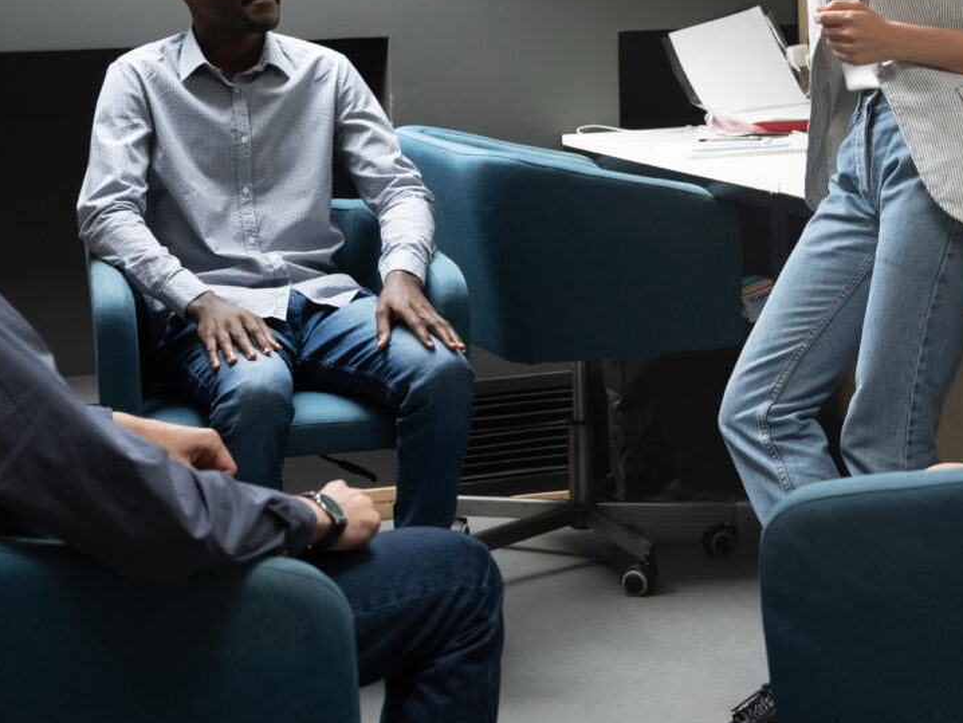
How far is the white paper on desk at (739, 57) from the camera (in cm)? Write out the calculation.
Edges: (747, 8), (798, 122)
Real span ≈ 27.9 cm
Apparent span = √((798 - 747)² + (122 - 8)²) = 125 px
Focal length ≈ 1780 px
Distance from the camera = focal length × real span / apparent span = 1780 × 27.9 / 125 = 397.3 cm
